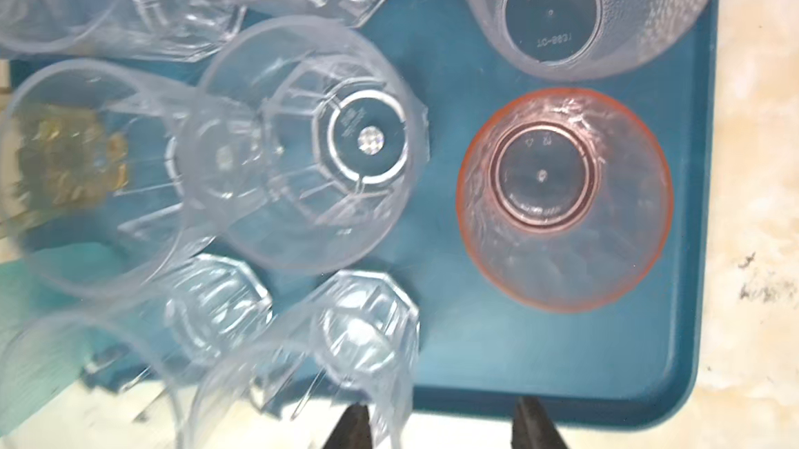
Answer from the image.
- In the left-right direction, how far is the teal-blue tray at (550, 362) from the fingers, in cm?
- right 5.6 cm
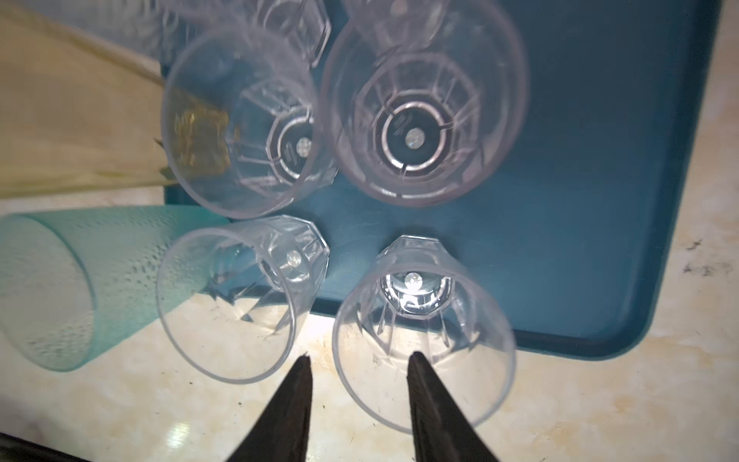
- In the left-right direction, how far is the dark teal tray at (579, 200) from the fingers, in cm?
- right 15.3 cm
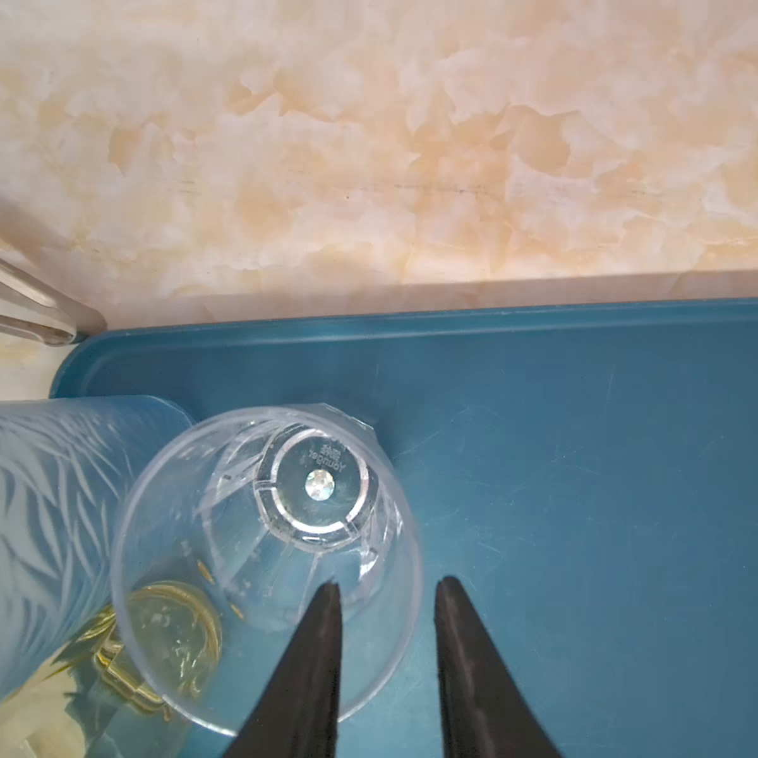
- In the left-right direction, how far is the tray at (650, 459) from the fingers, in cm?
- right 12.5 cm
